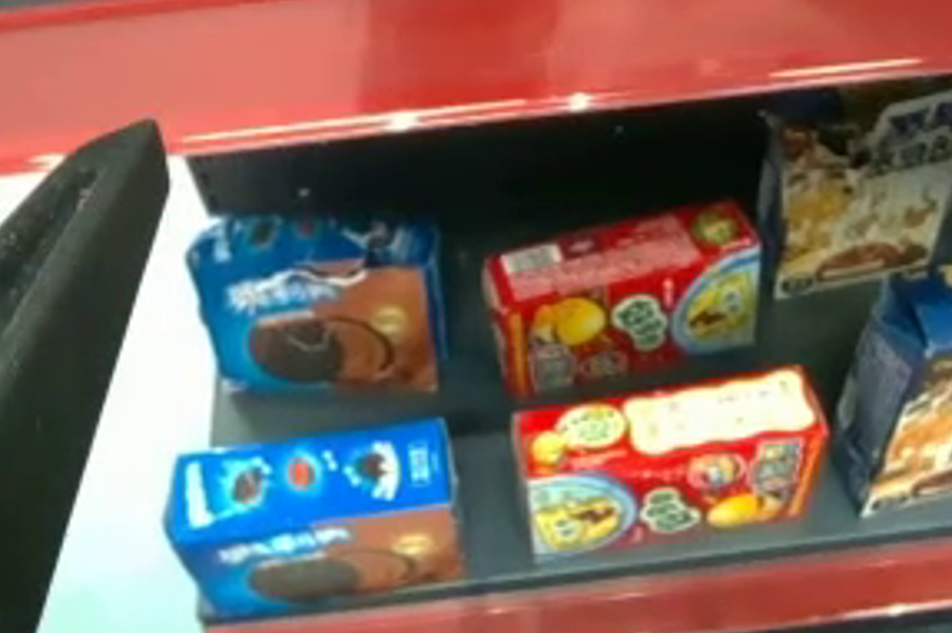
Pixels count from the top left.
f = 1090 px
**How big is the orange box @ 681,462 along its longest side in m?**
0.147 m

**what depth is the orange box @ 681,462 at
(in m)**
0.525 m

